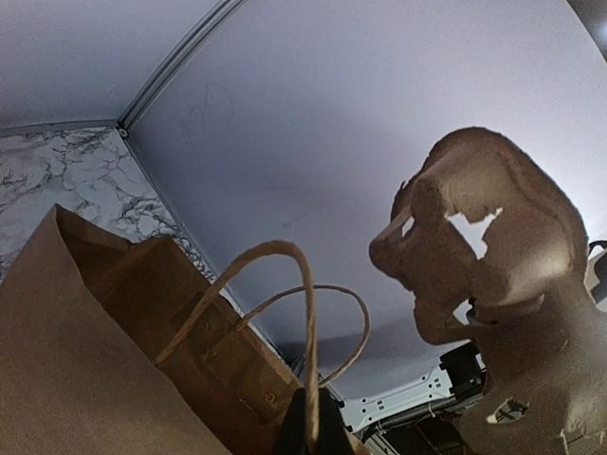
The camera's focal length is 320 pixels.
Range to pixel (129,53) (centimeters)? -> 49.5
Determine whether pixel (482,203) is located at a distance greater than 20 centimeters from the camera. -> no
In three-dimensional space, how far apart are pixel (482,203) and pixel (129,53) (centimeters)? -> 66.4
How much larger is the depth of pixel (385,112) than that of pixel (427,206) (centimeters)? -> 41.8
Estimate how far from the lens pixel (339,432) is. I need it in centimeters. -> 6.6
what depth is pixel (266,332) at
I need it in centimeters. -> 73.2
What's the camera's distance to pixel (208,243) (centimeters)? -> 69.1
